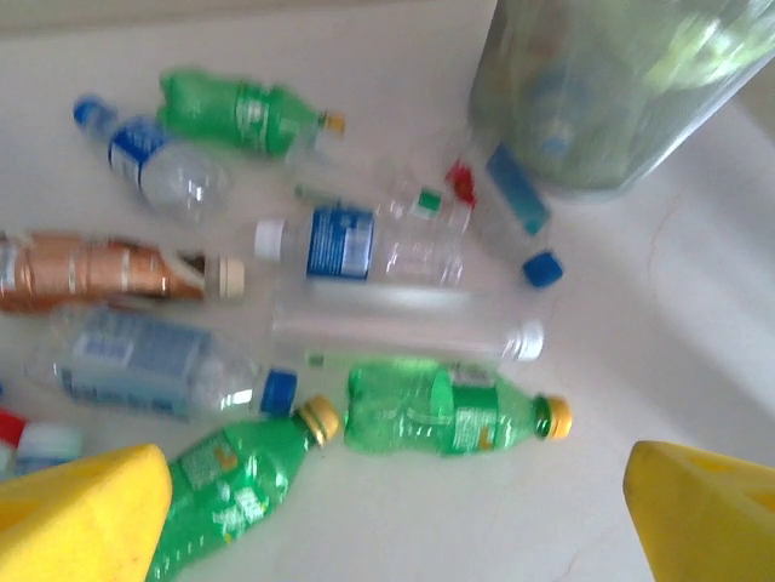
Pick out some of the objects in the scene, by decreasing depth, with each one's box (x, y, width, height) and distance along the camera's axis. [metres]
- clear plastic bottle: [438, 131, 125, 158], 0.465 m
- green plastic bottle: [157, 68, 187, 88], 0.403 m
- clear plastic bottle: [286, 132, 185, 103], 0.392 m
- transparent plastic bin: [469, 0, 306, 198], 0.377 m
- clear plastic bottle: [74, 96, 156, 128], 0.359 m
- clear plastic bottle: [254, 206, 209, 80], 0.352 m
- clear plastic bottle: [272, 278, 272, 91], 0.324 m
- green plastic bottle: [345, 359, 227, 96], 0.311 m
- brown plastic bottle: [0, 232, 245, 81], 0.306 m
- clear plastic bottle: [25, 307, 272, 113], 0.289 m
- green plastic bottle: [147, 396, 194, 186], 0.268 m

